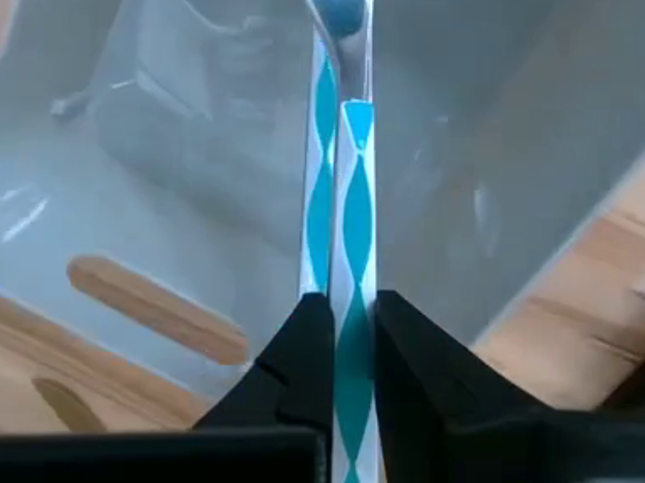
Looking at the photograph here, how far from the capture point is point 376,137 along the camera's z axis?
0.191 metres

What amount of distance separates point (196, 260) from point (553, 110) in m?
0.145

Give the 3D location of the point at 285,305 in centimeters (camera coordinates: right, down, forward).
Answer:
(-1.6, 2.7, 23.1)

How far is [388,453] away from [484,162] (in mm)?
141

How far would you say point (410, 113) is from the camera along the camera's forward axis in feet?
0.626

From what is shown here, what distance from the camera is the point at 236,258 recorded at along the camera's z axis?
0.222m

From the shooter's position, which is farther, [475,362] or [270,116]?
[270,116]

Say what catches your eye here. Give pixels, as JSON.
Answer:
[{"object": "teal-and-white striped handle", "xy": [341, 174]}]

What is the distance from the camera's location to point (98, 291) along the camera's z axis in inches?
9.20

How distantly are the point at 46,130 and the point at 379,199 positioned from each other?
0.428ft

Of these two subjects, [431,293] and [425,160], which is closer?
[425,160]

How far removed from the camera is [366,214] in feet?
0.332

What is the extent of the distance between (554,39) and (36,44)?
17.9 centimetres

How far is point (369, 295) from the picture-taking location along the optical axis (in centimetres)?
9.7

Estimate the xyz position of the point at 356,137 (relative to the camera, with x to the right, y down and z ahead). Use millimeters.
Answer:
(6, -20, 104)

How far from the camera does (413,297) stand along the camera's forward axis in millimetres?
222

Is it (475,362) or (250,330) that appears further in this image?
(250,330)

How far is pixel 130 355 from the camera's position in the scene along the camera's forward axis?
248mm
